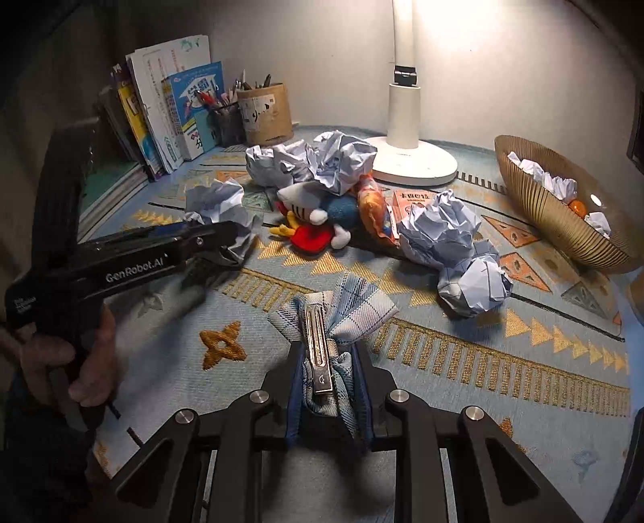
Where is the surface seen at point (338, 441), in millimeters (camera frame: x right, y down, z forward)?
(8, 89, 121)

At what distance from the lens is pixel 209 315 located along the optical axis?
183 millimetres

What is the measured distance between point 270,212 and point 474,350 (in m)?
0.237

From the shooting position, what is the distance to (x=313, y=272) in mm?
202

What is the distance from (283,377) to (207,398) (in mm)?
91

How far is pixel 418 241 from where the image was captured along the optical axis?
0.165 metres

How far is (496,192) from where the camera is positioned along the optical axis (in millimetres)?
269

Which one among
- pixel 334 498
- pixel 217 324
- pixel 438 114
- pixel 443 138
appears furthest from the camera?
pixel 443 138

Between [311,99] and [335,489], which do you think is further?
[311,99]

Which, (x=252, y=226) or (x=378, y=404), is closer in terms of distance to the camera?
(x=378, y=404)

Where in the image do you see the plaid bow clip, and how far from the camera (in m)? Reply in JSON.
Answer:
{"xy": [334, 318], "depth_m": 0.129}

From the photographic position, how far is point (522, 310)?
6.24 inches

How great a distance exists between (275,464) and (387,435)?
0.090m

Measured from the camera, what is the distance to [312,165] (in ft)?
0.613

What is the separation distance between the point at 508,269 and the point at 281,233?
0.217 metres

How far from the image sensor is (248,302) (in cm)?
18.8

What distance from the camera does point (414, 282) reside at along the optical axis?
0.186 meters

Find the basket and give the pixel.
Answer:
[543,209]

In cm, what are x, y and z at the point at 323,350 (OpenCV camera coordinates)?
(-0.1, 3.1, 11.6)
